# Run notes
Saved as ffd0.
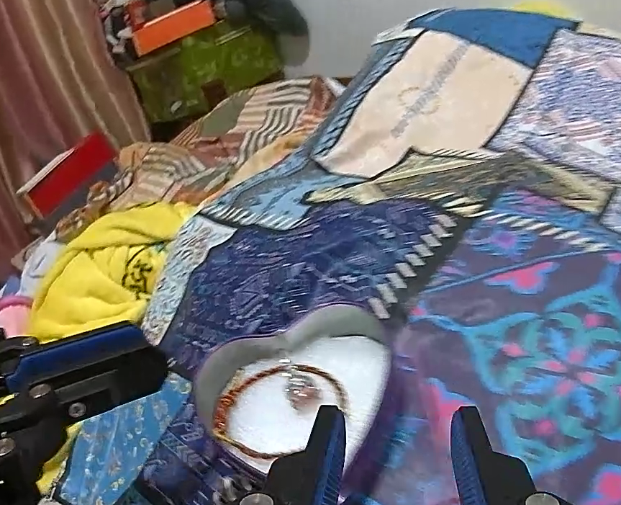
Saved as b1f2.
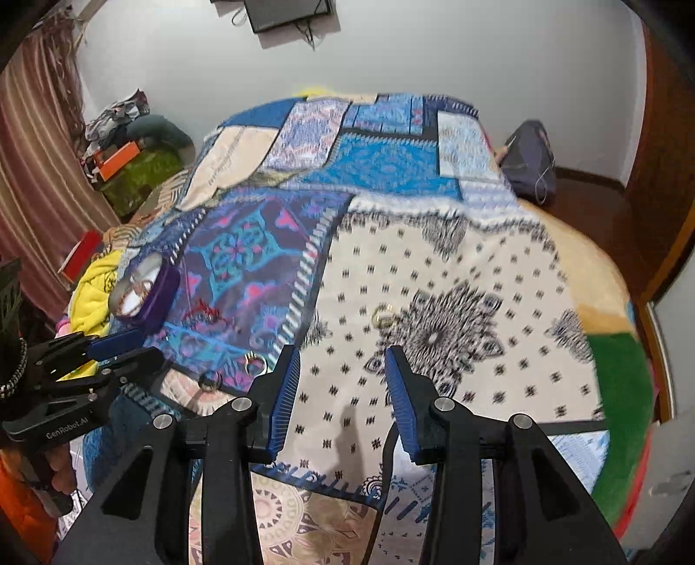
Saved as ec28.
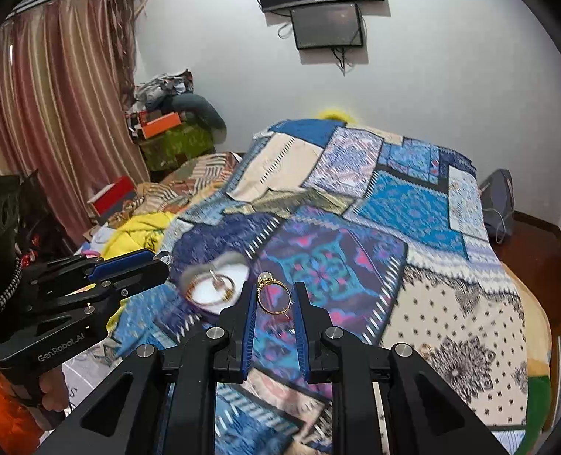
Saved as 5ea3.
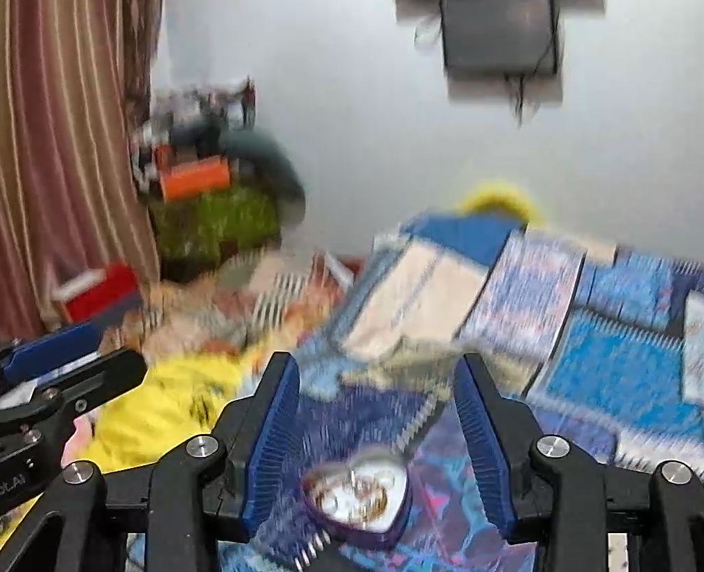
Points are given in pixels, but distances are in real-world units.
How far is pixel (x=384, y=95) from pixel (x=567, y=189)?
They're about 766 mm apart.
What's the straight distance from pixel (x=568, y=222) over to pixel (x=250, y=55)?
About 1525 mm.
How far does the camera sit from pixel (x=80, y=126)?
Roughly 1512 mm.
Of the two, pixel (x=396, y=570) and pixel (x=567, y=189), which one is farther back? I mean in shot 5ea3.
Pixel (x=567, y=189) is further away.
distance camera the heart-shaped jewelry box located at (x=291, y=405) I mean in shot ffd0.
Around 196 mm.
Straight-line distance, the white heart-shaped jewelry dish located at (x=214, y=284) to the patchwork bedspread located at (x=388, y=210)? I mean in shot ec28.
It comes to 391 mm.
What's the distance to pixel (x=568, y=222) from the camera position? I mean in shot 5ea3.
1387 mm, roughly.
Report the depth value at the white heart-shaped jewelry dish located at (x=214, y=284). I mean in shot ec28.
I'd say 276 mm.
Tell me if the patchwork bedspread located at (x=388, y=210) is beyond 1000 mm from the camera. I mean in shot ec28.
No.
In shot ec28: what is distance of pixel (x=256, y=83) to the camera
Around 1324 mm.
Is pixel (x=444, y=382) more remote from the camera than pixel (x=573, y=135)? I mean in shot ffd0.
No.
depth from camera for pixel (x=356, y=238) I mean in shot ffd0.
Approximately 283 mm.
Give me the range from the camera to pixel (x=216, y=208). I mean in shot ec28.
That's 481 mm.
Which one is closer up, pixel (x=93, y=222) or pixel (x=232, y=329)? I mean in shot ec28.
Pixel (x=232, y=329) sits closer.
